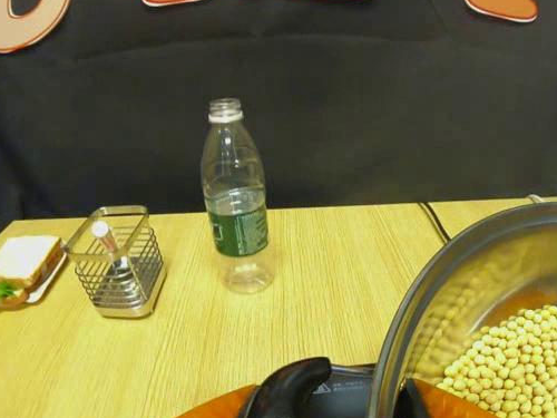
the plastic bottle at <231, 167> how wide
In centimetres, please. 5.9
